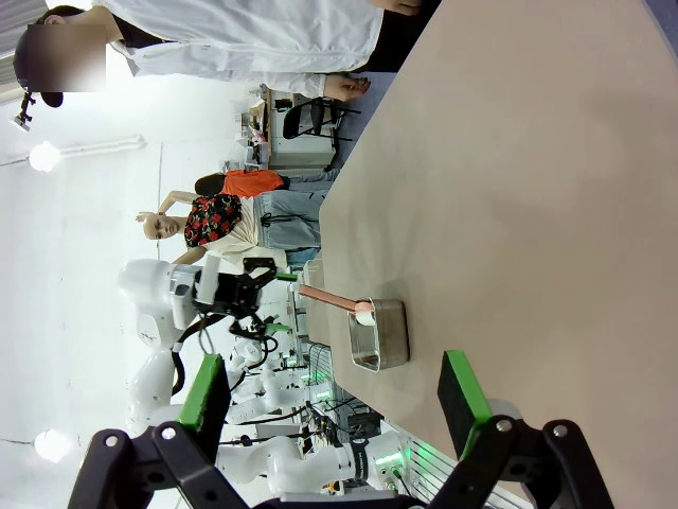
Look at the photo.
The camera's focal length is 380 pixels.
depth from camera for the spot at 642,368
Somewhere near 8.0 inches.
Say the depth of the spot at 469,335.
I'd say 17.2 inches.
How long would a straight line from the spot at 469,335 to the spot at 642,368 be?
Roughly 9.5 inches in a straight line.
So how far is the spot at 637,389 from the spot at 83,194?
Around 217.7 inches.
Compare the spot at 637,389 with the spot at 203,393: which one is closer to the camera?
The spot at 203,393 is closer.
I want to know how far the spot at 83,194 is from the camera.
It's roughly 167.9 inches from the lens.
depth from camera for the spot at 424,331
I'd estimate 22.0 inches.
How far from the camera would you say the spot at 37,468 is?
Roughly 137.5 inches.
